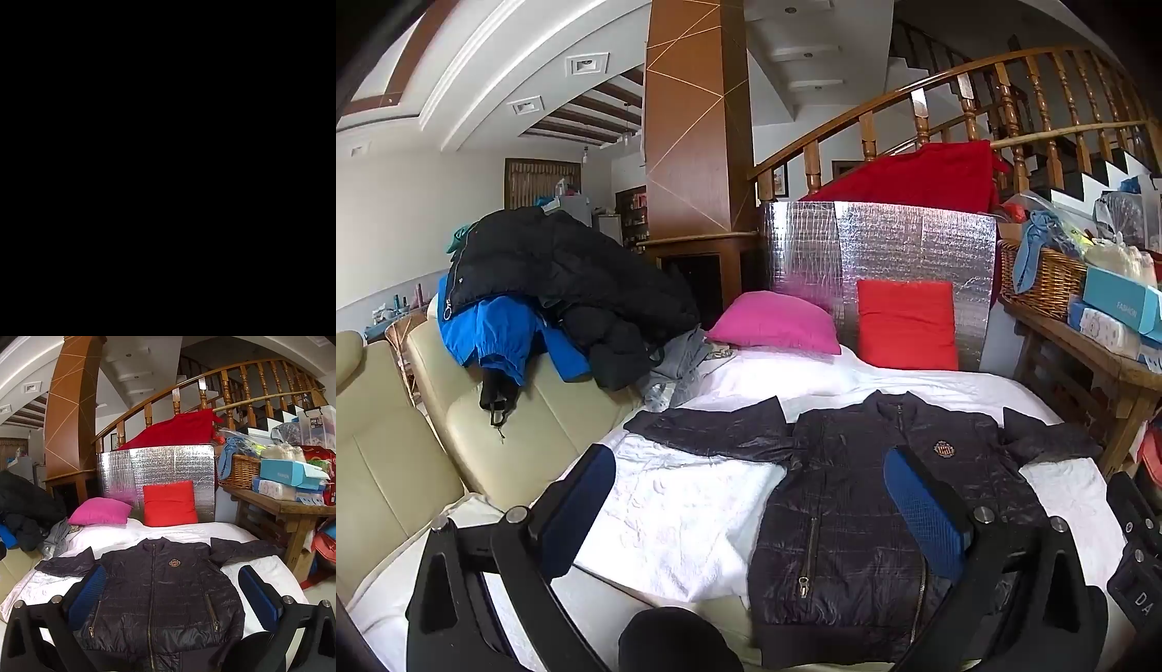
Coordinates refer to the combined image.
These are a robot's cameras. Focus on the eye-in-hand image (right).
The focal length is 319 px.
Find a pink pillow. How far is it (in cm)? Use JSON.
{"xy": [775, 323], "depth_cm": 92.5}
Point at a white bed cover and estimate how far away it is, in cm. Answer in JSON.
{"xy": [677, 510], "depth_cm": 49.3}
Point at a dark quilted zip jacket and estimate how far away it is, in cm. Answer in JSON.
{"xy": [858, 497], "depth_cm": 46.9}
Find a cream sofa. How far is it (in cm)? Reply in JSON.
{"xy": [536, 444], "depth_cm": 54.8}
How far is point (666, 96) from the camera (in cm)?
96.0
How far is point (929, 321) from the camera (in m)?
1.05
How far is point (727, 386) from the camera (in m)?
0.93
